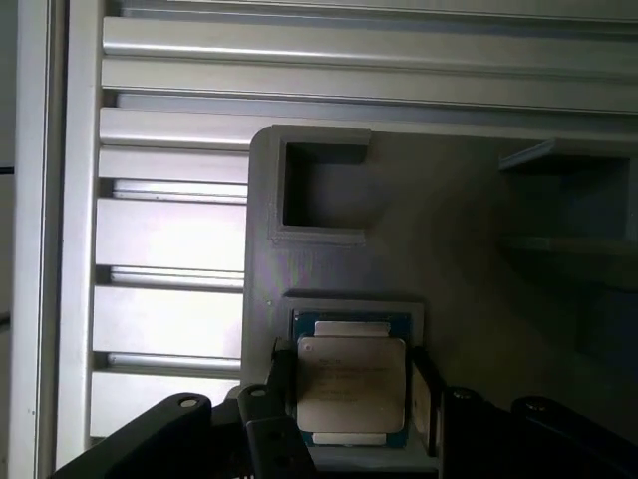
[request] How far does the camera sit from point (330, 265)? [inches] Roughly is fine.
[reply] around 7 in
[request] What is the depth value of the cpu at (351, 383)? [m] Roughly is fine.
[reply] around 0.15 m
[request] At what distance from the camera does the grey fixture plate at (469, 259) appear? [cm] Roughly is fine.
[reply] around 17 cm
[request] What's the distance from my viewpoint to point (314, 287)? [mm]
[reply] around 169 mm
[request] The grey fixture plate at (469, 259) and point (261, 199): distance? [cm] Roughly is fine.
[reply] around 9 cm
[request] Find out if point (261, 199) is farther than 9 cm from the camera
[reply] yes
